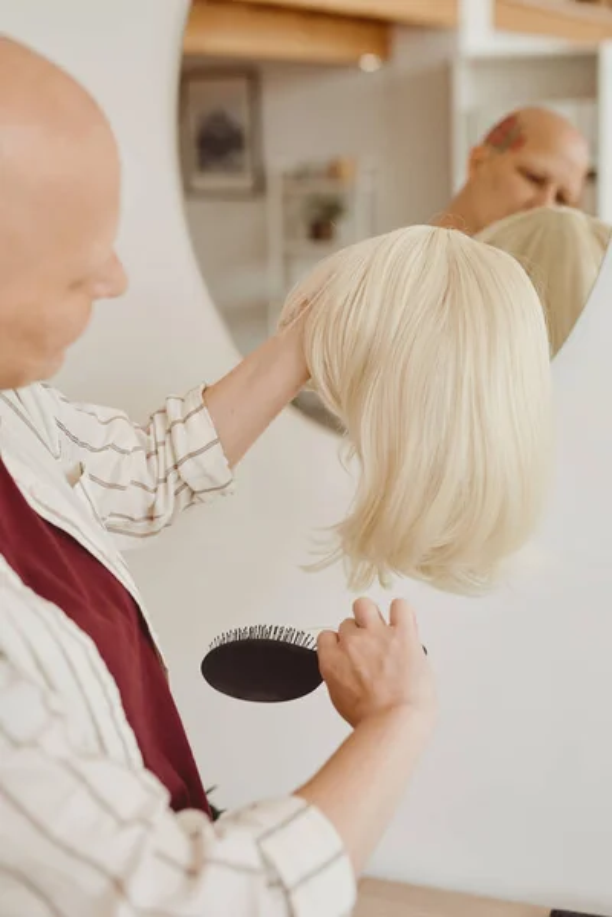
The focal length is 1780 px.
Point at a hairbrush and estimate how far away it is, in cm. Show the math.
Position in the image: (263, 664)
Endpoints: (201, 665), (426, 653)
Apparent span = √((426 − 201)² + (665 − 653)²) = 225 px
Real span ≈ 21.0 cm
Distance = focal length × real span ÷ apparent span = 1780 × 21.0 ÷ 225 = 166.1 cm
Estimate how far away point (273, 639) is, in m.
1.650
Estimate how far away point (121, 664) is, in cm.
142.5
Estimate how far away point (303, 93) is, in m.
1.798
